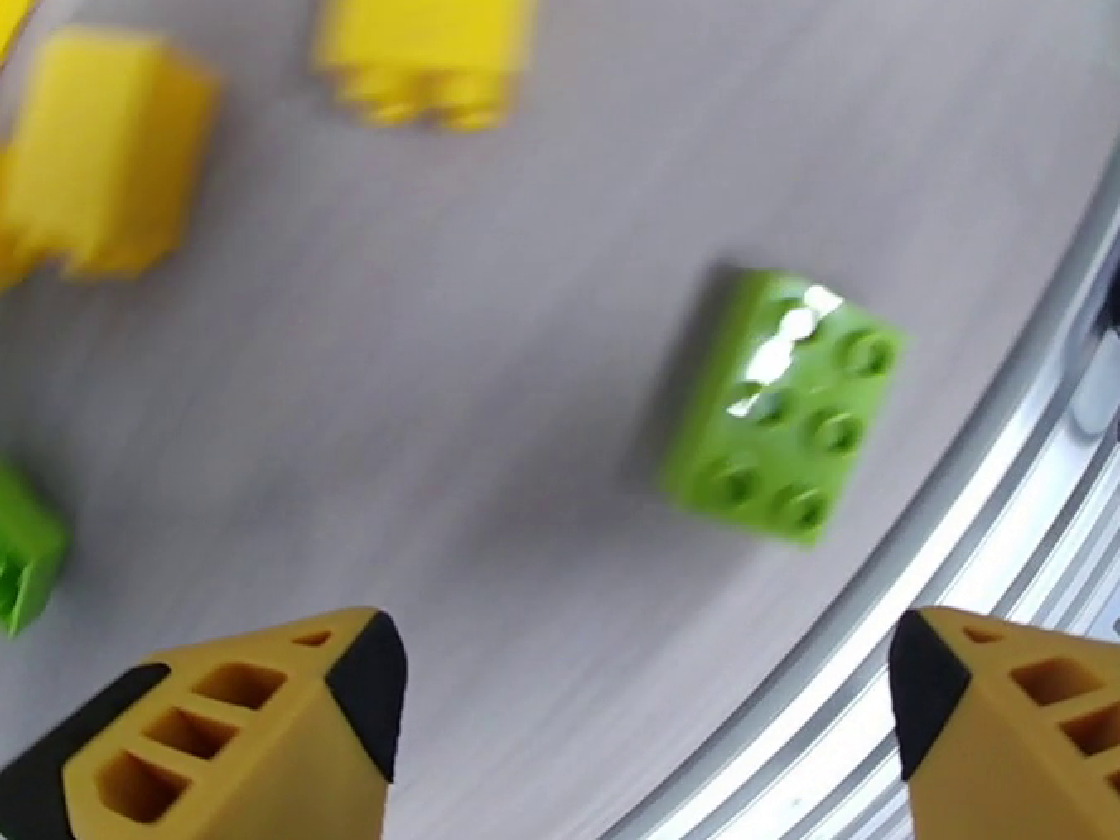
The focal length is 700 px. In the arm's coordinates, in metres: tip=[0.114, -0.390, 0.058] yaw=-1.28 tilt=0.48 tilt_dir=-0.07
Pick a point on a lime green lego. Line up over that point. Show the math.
Lime green lego: at (799, 368)
Where the gripper would land: (586, 562)
Gap right in the picture ≈ 0.034 m
Gap up in the picture ≈ 0.042 m
Picture right, in the arm's axes = (cos(yaw), sin(yaw)) = (cos(-1.28), sin(-1.28)) = (0.287, -0.958)
Picture up, in the arm's axes = (-sin(yaw), cos(yaw)) = (0.958, 0.287)
Move = gap right × picture right + gap up × picture up = 0.034 × (0.287, -0.958) + 0.042 × (0.958, 0.287) = (0.050, -0.021) m
Target = tip + move = (0.114, -0.390) + (0.050, -0.021) = (0.164, -0.411) m
Length of the move = √(0.050² + (-0.021)²) = 0.054 m
Already lined up (within 0.02 m)? 0.054 ≥ 0.02, so no
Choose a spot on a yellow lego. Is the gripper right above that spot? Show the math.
Yellow lego: at (113, 131)
Where the gripper would land: (586, 562)
Gap right in the picture ≈ -0.087 m
Gap up in the picture ≈ 0.082 m
Picture right, in the arm's axes = (cos(yaw), sin(yaw)) = (cos(-1.28), sin(-1.28)) = (0.287, -0.958)
Picture up, in the arm's axes = (-sin(yaw), cos(yaw)) = (0.958, 0.287)
Move = gap right × picture right + gap up × picture up = -0.087 × (0.287, -0.958) + 0.082 × (0.958, 0.287) = (0.054, 0.107) m
Target = tip + move = (0.114, -0.390) + (0.054, 0.107) = (0.168, -0.283) m
Length of the move = √(0.054² + 0.107²) = 0.120 m
Lined up (within 0.02 m)? 0.120 ≥ 0.02, so no
